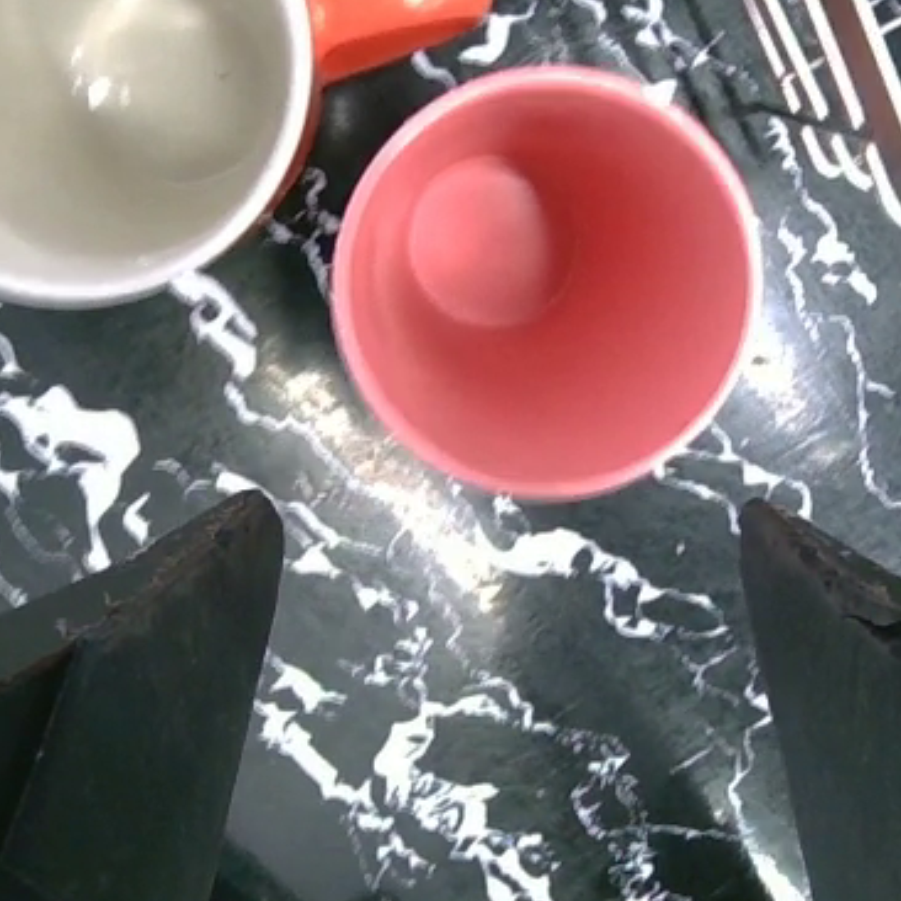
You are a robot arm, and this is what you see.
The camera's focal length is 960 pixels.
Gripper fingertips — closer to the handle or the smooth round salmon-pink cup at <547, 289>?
handle

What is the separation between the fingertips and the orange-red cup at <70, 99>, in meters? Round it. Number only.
0.17

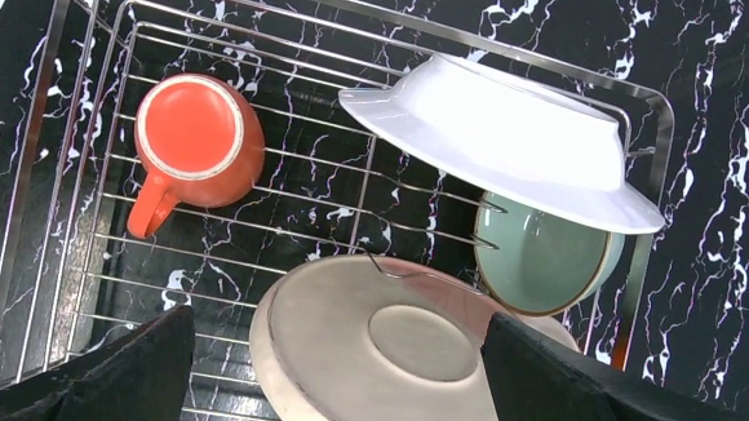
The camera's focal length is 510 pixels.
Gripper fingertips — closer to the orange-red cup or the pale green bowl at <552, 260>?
orange-red cup

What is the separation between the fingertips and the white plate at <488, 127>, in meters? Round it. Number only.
0.15

